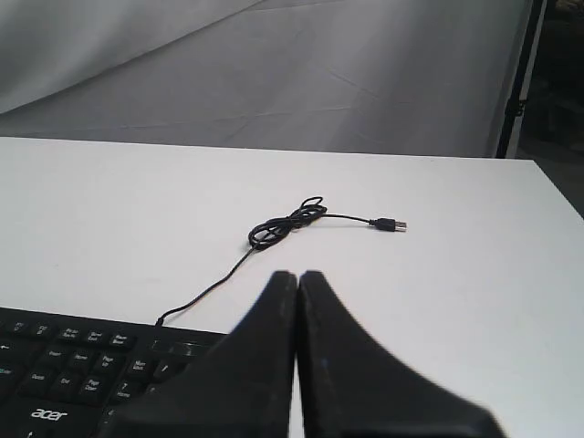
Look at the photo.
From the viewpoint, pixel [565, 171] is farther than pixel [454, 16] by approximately 1164 mm.
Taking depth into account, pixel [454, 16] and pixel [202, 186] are 712 mm apart.
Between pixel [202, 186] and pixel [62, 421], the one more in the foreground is pixel [62, 421].
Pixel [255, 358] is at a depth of 73 mm.
